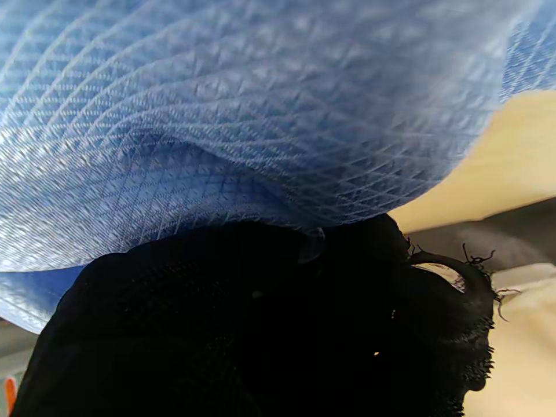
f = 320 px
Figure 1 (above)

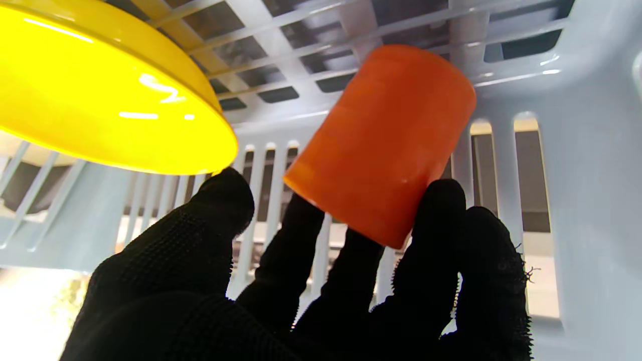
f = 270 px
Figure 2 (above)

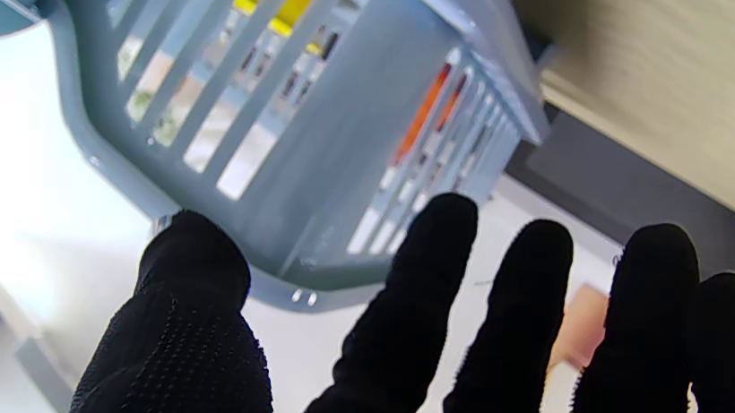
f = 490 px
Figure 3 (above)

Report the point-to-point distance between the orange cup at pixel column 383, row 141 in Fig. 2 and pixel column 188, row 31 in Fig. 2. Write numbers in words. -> twelve centimetres
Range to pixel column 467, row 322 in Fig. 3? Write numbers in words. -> fifty-nine centimetres
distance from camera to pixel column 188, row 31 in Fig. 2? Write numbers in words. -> fourteen centimetres
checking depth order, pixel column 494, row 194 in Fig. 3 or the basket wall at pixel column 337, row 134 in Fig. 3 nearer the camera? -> the basket wall at pixel column 337, row 134 in Fig. 3
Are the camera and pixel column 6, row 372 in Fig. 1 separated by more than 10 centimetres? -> yep
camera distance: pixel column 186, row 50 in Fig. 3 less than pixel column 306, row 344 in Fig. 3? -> yep
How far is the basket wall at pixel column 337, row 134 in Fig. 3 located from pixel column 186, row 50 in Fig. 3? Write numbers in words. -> seven centimetres
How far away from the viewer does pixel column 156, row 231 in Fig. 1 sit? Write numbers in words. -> nine centimetres
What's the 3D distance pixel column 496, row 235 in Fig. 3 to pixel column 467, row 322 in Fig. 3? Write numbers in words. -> eleven centimetres
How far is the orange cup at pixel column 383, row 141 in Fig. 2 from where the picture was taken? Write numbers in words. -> eleven centimetres
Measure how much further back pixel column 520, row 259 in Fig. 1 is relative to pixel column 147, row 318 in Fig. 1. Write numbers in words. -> fifty centimetres
